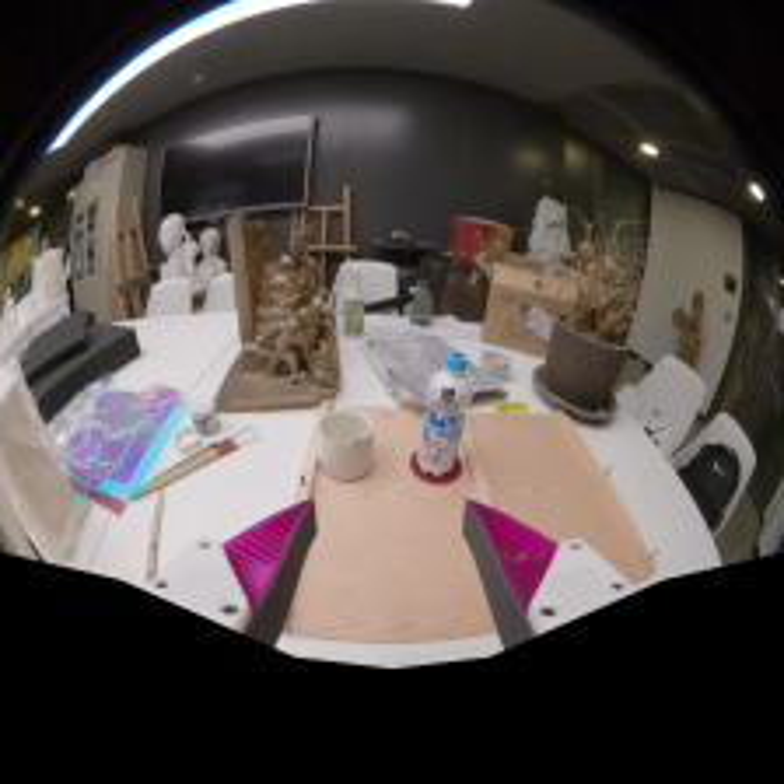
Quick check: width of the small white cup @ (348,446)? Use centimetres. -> 7.8
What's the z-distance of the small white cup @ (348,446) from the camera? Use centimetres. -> 43.1
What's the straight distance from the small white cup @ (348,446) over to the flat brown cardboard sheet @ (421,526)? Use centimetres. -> 15.8
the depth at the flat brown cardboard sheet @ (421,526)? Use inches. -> 16.0
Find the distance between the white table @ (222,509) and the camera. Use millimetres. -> 384
